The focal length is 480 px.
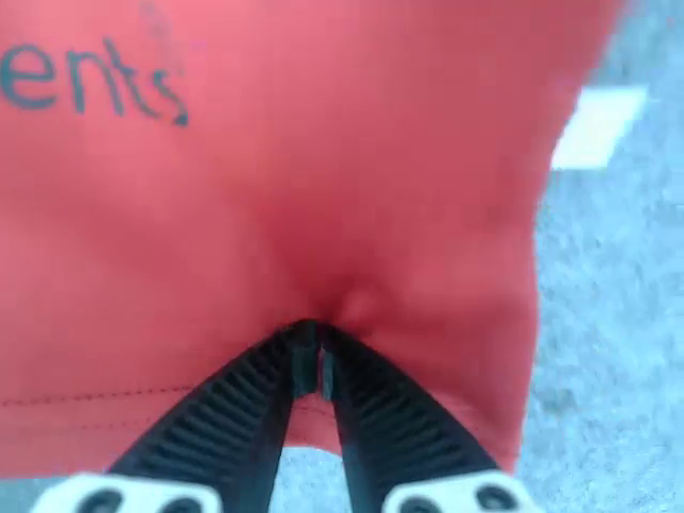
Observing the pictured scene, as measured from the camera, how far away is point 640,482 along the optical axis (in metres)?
0.216

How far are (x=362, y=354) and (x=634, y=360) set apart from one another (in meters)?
0.136

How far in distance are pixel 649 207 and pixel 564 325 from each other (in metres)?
0.053

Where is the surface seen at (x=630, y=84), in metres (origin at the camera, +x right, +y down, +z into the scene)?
(0.092, -0.057, 0.160)

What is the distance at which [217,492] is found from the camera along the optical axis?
0.255 feet

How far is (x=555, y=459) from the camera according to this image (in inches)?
8.22

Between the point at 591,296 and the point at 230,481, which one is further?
the point at 591,296

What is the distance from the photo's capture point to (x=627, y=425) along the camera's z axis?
20.6 centimetres

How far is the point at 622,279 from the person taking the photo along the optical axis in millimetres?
183

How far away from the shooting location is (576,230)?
0.176 m

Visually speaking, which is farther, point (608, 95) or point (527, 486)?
point (527, 486)

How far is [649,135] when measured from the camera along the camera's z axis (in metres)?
0.166

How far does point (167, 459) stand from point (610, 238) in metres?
0.163

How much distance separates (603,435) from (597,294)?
0.220ft

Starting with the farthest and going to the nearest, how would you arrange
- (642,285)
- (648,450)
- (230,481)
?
1. (648,450)
2. (642,285)
3. (230,481)

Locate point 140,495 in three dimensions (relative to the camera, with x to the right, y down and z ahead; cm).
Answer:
(-3.2, 3.6, 7.2)

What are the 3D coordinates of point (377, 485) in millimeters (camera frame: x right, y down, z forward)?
(4, 38, 81)

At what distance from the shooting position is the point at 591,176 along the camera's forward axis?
0.169 meters

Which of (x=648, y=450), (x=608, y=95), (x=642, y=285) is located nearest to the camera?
(x=608, y=95)

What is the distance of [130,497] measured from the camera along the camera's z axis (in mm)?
71

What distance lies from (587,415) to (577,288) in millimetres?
59

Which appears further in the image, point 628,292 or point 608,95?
point 628,292

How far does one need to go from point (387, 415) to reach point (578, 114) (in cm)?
12.3
